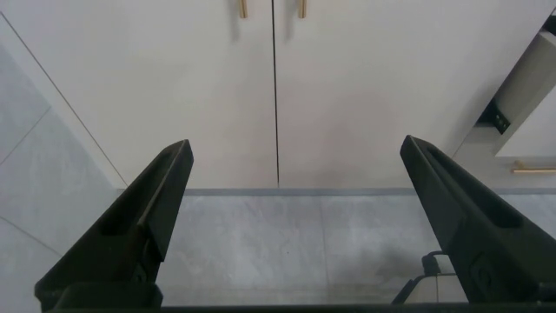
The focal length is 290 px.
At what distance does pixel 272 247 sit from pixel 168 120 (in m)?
0.401

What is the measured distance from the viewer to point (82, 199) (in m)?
0.586

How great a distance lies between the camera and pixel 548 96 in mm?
425

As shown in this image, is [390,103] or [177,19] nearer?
[177,19]

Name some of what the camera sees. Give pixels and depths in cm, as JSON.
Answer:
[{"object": "cabinet doors", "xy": [278, 87], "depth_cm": 48.6}]

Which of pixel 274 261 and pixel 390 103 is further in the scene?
pixel 274 261

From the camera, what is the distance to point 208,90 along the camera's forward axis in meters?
0.490

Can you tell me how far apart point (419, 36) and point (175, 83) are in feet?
1.286

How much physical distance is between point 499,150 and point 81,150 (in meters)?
0.812

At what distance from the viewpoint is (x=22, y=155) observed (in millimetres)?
457

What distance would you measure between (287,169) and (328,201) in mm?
216

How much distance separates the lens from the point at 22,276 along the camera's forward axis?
464 millimetres

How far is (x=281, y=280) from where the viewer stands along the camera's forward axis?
2.194 ft

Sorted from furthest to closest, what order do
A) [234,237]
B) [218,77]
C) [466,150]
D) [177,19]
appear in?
[234,237] > [466,150] > [218,77] > [177,19]

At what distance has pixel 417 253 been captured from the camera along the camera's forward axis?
710 millimetres

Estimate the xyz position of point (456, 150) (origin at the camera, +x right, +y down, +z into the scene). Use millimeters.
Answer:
(402, -19, 619)

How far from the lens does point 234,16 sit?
15.57 inches

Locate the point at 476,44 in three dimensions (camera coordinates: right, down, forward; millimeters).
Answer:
(313, -178, 433)
